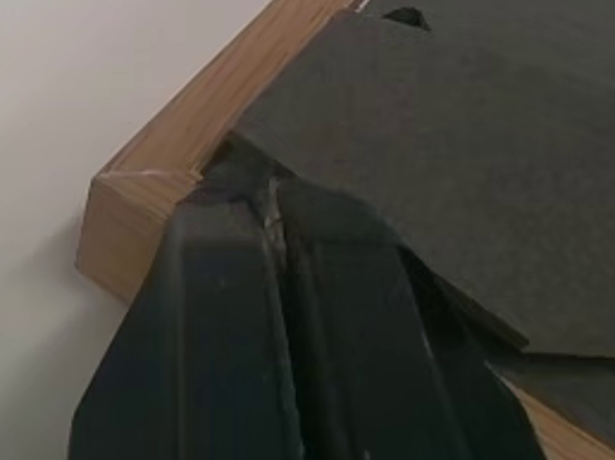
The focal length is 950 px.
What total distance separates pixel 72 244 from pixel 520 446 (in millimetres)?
82

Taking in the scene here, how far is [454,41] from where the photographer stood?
13.5cm

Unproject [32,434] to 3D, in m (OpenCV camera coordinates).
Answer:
(-0.035, 0.026, 0.118)

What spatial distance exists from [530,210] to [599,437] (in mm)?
27

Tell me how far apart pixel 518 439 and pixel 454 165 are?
0.182 ft

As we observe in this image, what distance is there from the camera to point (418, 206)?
11.3cm

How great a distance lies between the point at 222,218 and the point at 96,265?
0.152 feet

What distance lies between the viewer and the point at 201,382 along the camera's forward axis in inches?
2.51

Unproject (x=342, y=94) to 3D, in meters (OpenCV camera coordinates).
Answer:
(0.004, -0.017, 0.121)

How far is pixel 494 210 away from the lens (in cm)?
11.6

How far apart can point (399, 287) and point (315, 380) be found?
0.01m

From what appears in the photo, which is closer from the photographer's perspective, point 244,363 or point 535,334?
point 244,363

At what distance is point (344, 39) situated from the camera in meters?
0.13

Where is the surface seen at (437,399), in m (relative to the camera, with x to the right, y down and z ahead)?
(0.009, 0.011, 0.067)

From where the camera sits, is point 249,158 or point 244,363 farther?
point 249,158

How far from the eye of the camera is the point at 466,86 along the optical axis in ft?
0.42

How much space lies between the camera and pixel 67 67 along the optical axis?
15.1 centimetres

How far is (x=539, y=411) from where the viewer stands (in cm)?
10.7

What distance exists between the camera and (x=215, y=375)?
2.53 inches

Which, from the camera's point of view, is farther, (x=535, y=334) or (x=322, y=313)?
(x=535, y=334)
